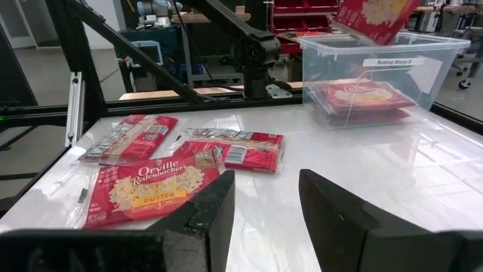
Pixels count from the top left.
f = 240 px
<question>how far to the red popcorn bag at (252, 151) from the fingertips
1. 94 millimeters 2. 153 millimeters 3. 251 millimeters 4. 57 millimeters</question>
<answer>3. 251 millimeters</answer>
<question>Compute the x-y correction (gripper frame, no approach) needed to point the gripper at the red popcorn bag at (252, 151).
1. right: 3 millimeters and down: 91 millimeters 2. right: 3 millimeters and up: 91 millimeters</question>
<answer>1. right: 3 millimeters and down: 91 millimeters</answer>
